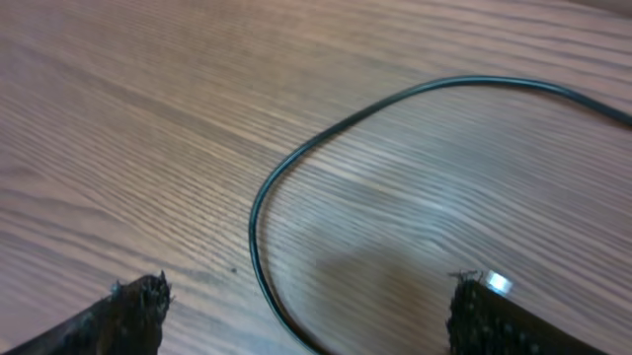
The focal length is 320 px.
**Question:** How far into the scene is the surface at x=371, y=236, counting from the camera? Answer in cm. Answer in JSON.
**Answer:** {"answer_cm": 19.9}

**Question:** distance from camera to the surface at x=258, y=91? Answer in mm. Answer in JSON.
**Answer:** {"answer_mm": 229}

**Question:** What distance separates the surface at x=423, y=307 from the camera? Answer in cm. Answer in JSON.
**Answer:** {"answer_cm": 18.7}

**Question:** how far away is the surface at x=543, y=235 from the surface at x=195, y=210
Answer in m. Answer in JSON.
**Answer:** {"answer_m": 0.219}

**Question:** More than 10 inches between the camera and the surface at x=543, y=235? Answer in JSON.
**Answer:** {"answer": false}

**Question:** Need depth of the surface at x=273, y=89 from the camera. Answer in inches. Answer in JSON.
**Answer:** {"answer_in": 9.0}

